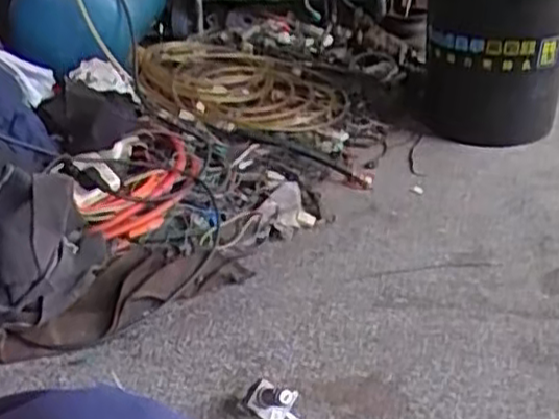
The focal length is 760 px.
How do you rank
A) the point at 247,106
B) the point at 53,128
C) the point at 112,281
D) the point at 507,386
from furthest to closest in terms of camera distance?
the point at 247,106 → the point at 53,128 → the point at 112,281 → the point at 507,386

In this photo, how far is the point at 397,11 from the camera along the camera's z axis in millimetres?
1590

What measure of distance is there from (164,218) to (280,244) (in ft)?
0.609

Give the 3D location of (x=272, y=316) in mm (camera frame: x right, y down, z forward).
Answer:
(-9, 147, 1055)

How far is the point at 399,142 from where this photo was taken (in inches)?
58.94

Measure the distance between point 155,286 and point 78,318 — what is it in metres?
0.112

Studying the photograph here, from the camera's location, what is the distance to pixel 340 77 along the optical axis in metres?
1.582

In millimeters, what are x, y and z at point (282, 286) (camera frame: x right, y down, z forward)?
(4, 112, 1121)

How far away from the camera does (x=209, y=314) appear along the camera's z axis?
1.043 metres

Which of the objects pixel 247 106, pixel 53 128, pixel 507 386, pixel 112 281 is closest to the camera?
pixel 507 386

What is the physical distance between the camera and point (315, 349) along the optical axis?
1007mm

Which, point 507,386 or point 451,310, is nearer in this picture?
point 507,386

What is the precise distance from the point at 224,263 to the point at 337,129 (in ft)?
1.401

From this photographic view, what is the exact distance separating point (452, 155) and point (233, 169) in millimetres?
441

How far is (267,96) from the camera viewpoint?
159.2 cm

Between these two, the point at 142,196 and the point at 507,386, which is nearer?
the point at 507,386

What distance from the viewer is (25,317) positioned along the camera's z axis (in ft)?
3.282

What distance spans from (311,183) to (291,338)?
1.262 ft

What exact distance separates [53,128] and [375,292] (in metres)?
0.591

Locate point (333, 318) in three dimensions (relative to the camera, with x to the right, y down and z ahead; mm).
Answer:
(74, 151, 1065)

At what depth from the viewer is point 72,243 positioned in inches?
42.95

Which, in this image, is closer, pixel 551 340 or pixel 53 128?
pixel 551 340

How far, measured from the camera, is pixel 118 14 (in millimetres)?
1422
